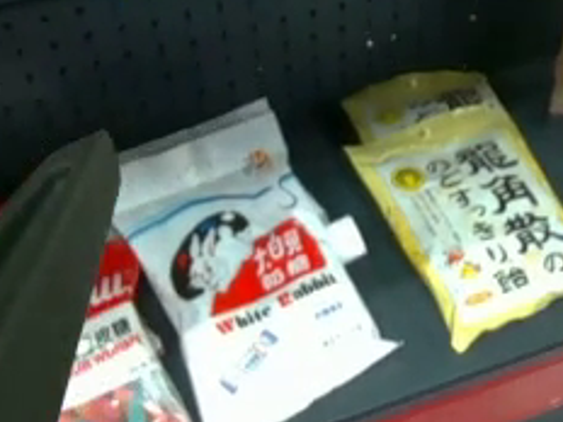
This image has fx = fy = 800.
[request] What distance separates the point at (304, 372) from the camera?
[reply] 51.7 cm, roughly.
[request] Of the two, the point at (476, 195) and the point at (442, 37), which one is farther back?
[reply] The point at (442, 37) is the farther one.
[request] Need depth of the point at (219, 163) from the camera.
[reply] Estimated at 59.1 cm.
[request] Depth of the point at (535, 367) from the viewer?
[reply] I'd say 53.2 cm.
[request] If I drew a straight line from the point at (476, 195) to the point at (219, 163), how long would it be?
[reply] It comes to 19.2 cm.
[request] 90 cm: is the point at (40, 52) farther than that from the camera?
[reply] No.
[request] how far apart the point at (418, 120) and the point at (442, 37)
[reply] I get 8.3 cm.
[request] Determine whether the point at (418, 120) is positioned at a distance of less than 30 cm from the camera.
[reply] No.
